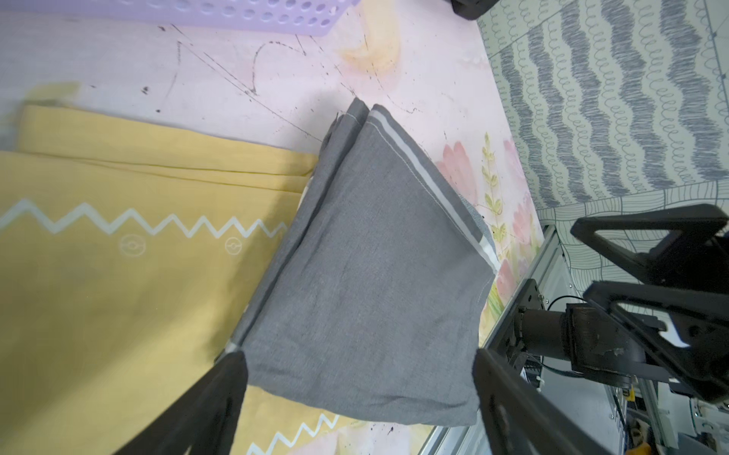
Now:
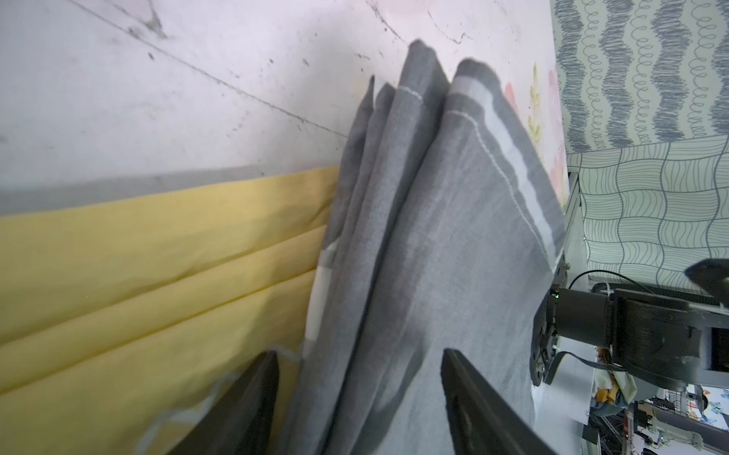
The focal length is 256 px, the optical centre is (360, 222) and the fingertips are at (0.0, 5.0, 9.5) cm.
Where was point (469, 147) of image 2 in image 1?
[374, 136]
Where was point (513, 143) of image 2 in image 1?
[403, 140]
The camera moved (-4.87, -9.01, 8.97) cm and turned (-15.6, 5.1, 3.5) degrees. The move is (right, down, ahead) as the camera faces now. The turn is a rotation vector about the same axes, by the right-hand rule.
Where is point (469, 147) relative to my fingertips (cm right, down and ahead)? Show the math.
Match in image 1: (374, 136)
Lens distortion: small
Corrected for the turn = (374, 136) rotated by (15.6, -5.1, -3.5) degrees = (343, 48)
Disparity in x = 343 − 469 = -126 px
Pixels from centre = 343 − 360 = -17 px
Depth = (focal length × move right − pixels from centre × move ahead) ÷ disparity = (256 × (-4.87) − (-17) × 8.97) ÷ (-126) = (-1246.72 − (-152.49)) ÷ (-126) = -1094.23 ÷ (-126) = 8.7 cm
Right of the camera ≈ 3.7 cm
Down from the camera ≈ -2.4 cm
Offset = (right, down, depth) − fingertips = (3.7, -2.4, 8.7) − (0.0, 5.0, 9.5) = (3.7, -7.4, -0.8) cm
Would closing now pinch that exact spot? no
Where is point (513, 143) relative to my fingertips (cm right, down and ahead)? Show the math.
Match in image 1: (403, 140)
Lens distortion: small
Corrected for the turn = (403, 140) rotated by (15.6, -5.1, -3.5) degrees = (376, 53)
Disparity in x = 376 − 513 = -137 px
Pixels from centre = 376 − 360 = 16 px
Depth = (focal length × move right − pixels from centre × move ahead) ÷ disparity = (256 × (-4.87) − 16 × 8.97) ÷ (-137) = (-1246.72 − 143.52) ÷ (-137) = -1390.24 ÷ (-137) = 10.1 cm
Right of the camera ≈ 6.1 cm
Down from the camera ≈ -2.9 cm
Offset = (right, down, depth) − fingertips = (6.1, -2.9, 10.1) − (0.0, 5.0, 9.5) = (6.1, -7.9, 0.6) cm
Would closing now pinch that exact spot? no
